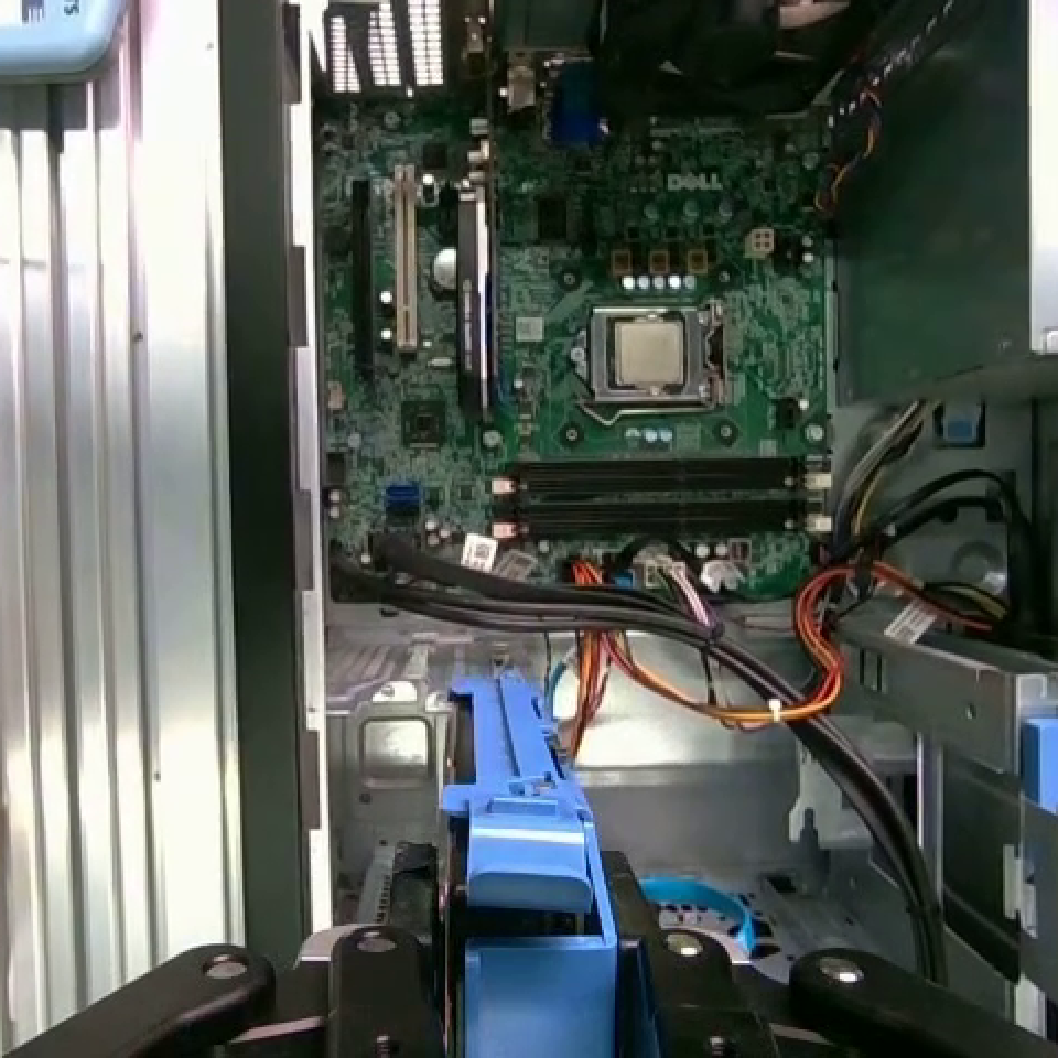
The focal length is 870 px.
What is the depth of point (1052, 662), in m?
0.339
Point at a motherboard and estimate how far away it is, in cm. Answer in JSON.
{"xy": [576, 325], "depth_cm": 41.9}
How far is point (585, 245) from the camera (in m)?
0.417
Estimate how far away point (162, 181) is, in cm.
43.7
